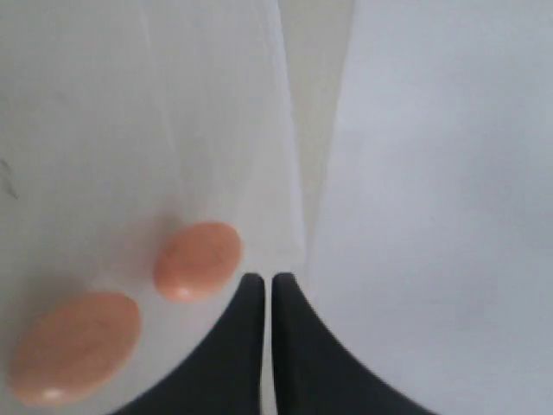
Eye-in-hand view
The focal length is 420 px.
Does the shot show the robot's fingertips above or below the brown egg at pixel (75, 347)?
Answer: above
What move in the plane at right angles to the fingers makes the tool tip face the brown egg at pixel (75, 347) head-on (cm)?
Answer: 7.9 centimetres left, then 4.8 centimetres down
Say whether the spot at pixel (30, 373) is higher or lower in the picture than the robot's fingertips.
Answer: lower
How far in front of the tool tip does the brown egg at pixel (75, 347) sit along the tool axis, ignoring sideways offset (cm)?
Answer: 3.8 centimetres
